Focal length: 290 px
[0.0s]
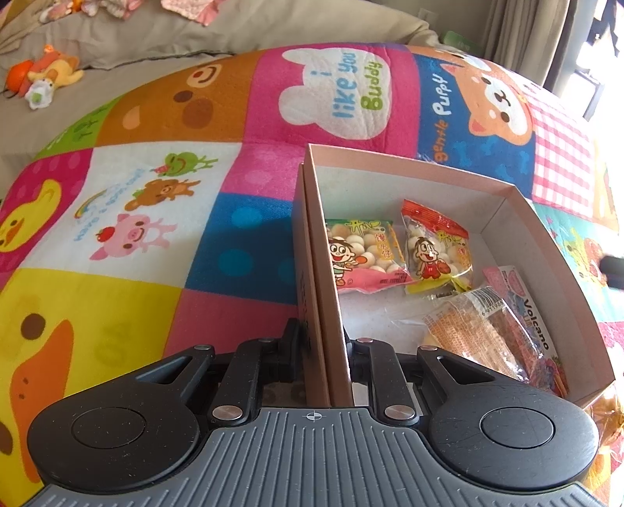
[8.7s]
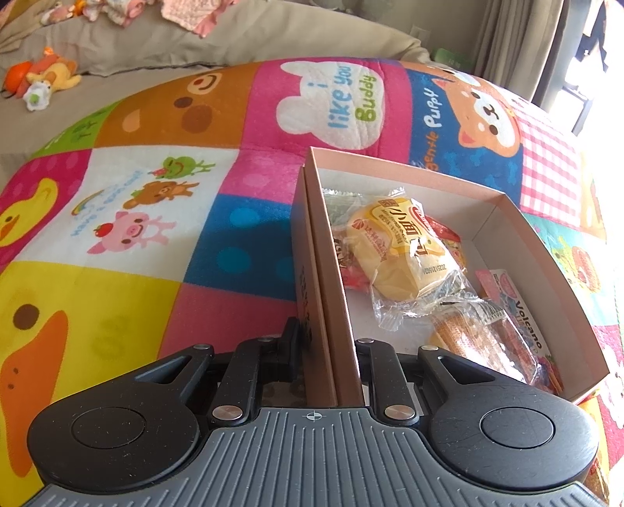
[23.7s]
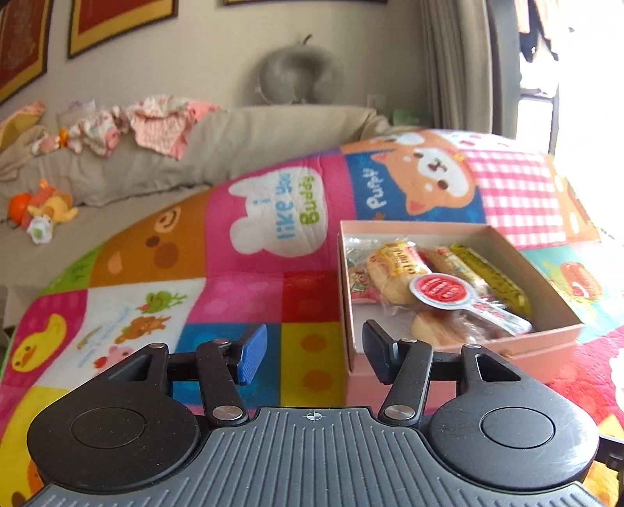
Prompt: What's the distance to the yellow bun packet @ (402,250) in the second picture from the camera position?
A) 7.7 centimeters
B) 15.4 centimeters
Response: B

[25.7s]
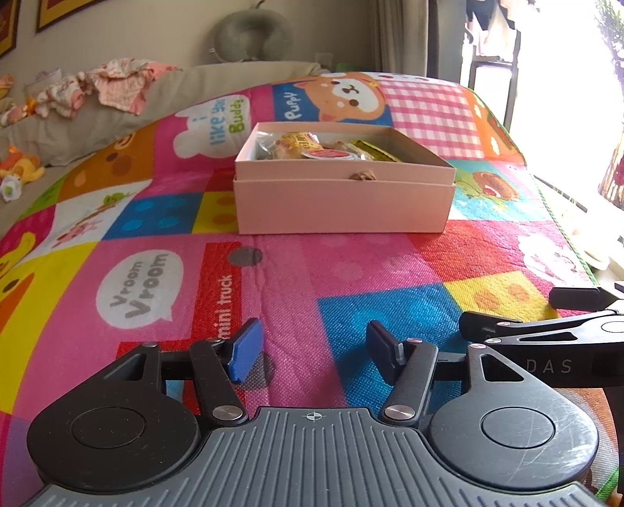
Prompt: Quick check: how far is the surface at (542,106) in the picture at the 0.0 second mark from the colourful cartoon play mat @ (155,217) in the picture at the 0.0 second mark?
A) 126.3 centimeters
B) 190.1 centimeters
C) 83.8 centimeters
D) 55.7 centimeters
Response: D

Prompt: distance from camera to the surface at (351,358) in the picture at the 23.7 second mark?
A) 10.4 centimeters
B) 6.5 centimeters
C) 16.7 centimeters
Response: C

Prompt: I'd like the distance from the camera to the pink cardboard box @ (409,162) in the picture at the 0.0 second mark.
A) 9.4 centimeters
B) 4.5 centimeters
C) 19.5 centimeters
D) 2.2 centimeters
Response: C

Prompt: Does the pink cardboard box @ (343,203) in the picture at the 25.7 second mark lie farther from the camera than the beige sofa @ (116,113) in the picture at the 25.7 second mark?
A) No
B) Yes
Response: A

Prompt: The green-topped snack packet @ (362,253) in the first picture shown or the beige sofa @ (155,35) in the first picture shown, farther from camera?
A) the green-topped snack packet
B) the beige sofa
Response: B

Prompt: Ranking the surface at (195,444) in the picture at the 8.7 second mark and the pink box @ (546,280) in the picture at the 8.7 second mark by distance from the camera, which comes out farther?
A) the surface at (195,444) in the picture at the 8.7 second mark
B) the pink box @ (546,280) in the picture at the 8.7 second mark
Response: B

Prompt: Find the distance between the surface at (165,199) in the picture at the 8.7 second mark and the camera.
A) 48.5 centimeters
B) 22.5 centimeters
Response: B

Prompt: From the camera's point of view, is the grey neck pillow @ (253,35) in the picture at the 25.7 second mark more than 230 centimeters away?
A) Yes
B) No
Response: B

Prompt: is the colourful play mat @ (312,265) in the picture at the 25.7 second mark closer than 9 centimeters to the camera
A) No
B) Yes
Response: A

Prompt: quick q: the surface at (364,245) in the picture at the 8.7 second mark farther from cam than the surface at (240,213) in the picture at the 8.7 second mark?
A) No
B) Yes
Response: A

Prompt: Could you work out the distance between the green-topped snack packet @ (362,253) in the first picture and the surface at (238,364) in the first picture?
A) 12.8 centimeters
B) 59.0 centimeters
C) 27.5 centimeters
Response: A

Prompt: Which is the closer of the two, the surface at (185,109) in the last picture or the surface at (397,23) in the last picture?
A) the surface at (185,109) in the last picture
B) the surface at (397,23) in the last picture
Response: A

